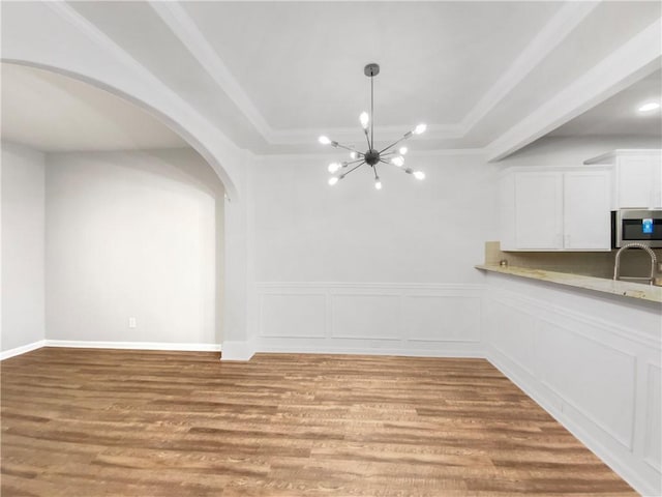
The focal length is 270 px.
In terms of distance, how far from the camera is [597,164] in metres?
3.44

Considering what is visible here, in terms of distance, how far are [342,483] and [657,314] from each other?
6.99 feet

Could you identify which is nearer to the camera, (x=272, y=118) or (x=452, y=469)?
(x=452, y=469)

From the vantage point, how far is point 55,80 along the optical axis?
90.4 inches

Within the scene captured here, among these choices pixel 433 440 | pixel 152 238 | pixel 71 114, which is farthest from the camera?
pixel 152 238

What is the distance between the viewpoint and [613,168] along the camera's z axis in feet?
10.5

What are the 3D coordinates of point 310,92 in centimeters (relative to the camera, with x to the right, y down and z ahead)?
(-18, -142, 250)

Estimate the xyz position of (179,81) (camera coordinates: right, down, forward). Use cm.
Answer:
(-118, -130, 213)

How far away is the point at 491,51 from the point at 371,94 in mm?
946

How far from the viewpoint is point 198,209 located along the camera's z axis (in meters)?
3.96

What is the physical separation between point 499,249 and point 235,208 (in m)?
3.54

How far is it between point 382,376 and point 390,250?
1598mm

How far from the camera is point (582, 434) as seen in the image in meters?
2.07

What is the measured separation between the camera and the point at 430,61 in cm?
207

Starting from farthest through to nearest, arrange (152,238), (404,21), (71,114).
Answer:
1. (152,238)
2. (71,114)
3. (404,21)

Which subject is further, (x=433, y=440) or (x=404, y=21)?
(x=433, y=440)

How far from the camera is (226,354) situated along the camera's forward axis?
11.9 feet

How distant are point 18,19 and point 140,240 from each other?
323cm

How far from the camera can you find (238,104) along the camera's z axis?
2.52 m

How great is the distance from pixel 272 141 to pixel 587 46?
2.91 metres

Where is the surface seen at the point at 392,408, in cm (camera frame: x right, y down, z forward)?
(56, 146, 250)

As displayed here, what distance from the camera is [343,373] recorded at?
319 cm

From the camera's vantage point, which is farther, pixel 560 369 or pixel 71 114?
pixel 71 114
